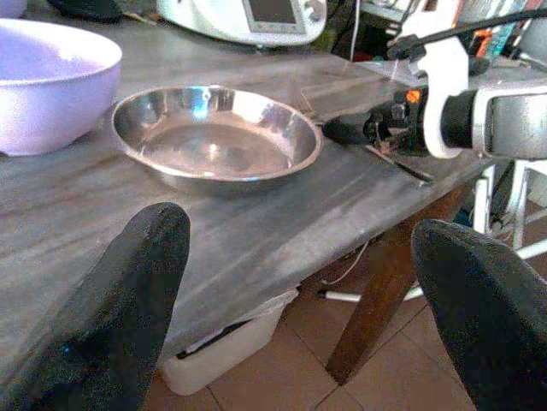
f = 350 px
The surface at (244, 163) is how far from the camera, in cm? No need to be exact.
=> 28 centimeters
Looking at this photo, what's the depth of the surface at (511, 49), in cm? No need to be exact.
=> 98 centimeters
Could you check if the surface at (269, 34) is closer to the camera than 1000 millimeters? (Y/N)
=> Y
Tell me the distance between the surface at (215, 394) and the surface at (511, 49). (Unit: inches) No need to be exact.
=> 48 inches
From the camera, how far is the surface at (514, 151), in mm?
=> 233 millimeters
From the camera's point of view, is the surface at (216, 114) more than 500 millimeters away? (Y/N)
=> N
